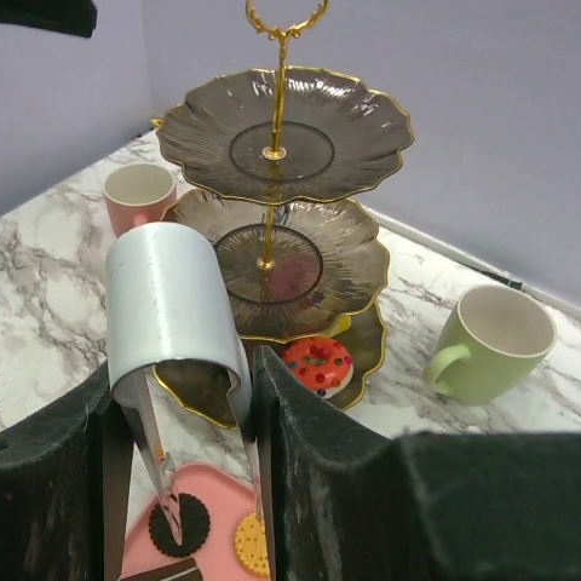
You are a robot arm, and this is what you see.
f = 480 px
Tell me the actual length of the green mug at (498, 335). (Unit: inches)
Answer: 4.6 in.
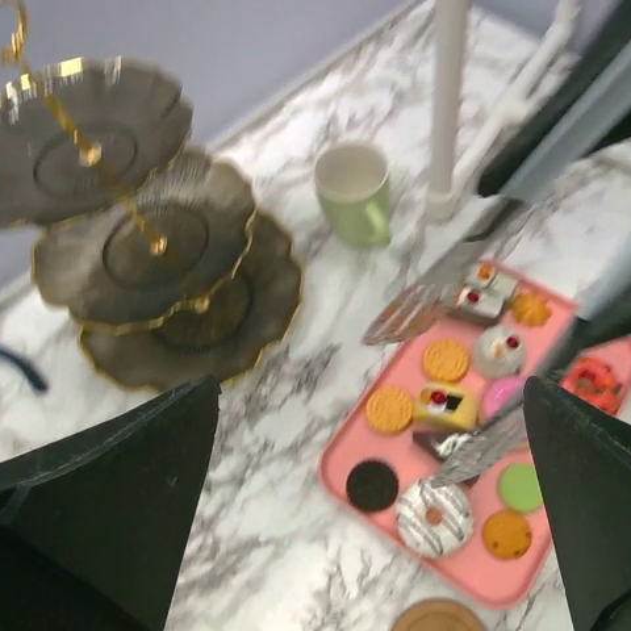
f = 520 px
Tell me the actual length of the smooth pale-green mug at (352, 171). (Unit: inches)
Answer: 4.4 in.
